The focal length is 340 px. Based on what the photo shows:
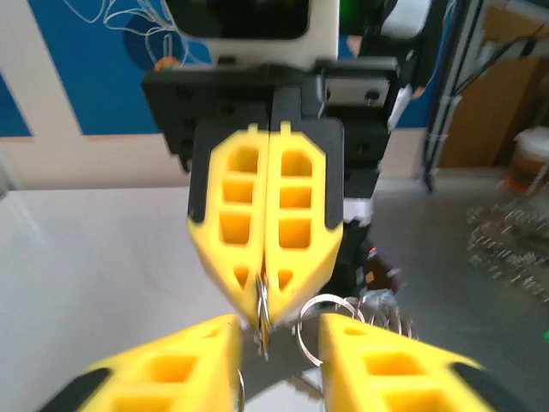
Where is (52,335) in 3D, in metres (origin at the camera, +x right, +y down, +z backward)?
(-0.341, 0.199, -0.512)

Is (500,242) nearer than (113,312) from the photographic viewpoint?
No

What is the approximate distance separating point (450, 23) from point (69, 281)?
0.830 metres

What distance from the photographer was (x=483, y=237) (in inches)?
25.08

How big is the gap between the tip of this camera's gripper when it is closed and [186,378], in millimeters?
29

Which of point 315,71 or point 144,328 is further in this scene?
point 144,328

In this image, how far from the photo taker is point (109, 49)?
647 mm

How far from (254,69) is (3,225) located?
0.824m

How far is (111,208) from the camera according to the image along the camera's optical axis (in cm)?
75.3

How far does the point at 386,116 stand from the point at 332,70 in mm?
32

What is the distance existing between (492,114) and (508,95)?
0.188ft

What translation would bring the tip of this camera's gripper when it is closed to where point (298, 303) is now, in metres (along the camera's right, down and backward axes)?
(0.006, -0.003, -0.015)

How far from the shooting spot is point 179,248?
2.134ft

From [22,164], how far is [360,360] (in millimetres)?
979

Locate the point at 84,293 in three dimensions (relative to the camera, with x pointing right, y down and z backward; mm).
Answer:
(-326, 150, -572)

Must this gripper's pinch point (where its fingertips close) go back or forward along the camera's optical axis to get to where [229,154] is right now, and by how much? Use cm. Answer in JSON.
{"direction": "forward", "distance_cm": 2.1}

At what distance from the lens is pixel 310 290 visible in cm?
11.2

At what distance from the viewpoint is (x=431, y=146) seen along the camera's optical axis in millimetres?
743

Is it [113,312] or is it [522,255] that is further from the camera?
[522,255]

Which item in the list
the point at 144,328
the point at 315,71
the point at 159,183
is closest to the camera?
the point at 315,71

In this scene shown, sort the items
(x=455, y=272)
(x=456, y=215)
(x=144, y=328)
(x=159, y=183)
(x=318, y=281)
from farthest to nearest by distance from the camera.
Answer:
(x=159, y=183) → (x=456, y=215) → (x=455, y=272) → (x=144, y=328) → (x=318, y=281)

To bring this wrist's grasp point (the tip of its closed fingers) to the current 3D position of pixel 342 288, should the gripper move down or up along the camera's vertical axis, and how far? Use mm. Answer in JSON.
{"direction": "down", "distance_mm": 96}

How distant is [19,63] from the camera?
66.6 cm

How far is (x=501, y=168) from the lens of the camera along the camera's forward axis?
837 mm

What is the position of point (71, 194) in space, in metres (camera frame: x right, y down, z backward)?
(-0.484, -0.026, -0.797)

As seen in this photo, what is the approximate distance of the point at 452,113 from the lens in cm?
69.2

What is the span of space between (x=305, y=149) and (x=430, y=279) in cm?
55.2
